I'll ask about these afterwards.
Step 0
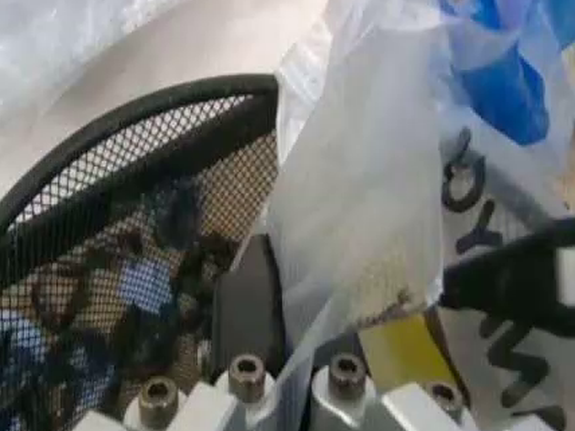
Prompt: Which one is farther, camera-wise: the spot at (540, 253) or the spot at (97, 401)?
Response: spot at (97, 401)

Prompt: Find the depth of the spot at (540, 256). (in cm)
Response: 11.3

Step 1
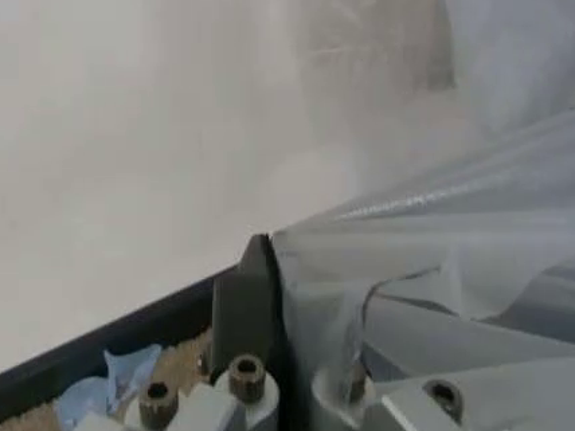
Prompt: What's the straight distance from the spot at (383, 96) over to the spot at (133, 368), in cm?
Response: 26.6

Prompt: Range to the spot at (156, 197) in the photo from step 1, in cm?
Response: 29.5

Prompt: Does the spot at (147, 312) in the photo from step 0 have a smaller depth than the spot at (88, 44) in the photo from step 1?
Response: No

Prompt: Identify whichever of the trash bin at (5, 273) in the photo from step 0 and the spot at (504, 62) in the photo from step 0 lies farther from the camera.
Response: trash bin at (5, 273) in the photo from step 0

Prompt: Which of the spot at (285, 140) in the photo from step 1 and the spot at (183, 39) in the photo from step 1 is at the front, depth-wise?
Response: spot at (183, 39) in the photo from step 1

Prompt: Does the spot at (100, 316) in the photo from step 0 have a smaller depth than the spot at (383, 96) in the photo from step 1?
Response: No

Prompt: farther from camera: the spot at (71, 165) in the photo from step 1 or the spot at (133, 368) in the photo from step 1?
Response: spot at (133, 368) in the photo from step 1

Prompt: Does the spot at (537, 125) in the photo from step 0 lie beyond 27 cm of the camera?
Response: No

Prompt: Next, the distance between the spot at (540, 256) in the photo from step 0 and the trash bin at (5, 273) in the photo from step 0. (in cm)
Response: 44.9

